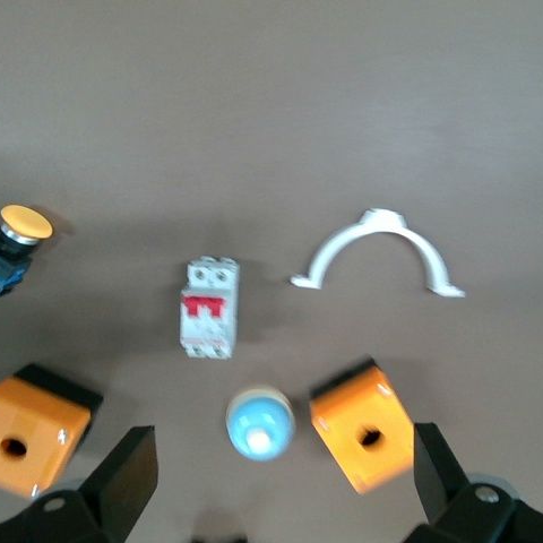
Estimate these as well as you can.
By how much, and which way, is the orange box at (x=362, y=438) off to the side of the gripper? I need it in cm. right: 5.5 centimetres
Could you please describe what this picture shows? Several electrical-looking parts, including orange boxes, round button-like pieces, a circuit breaker and a white arched piece, lie on a plain grey surface with black gripper fingers at the bottom edge.
How far left/right must the TCP travel to sit in line with the blue-topped button at (x=261, y=425)? I need it in cm. left: 3.4 centimetres
Find the gripper-frame vertical offset from the pointing axis to the orange box at (x=362, y=438). I need it in cm. down: 10.7 centimetres
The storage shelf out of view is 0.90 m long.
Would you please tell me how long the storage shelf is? The storage shelf is 0.90 m long.
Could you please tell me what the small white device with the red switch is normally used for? Cutting off electrical current
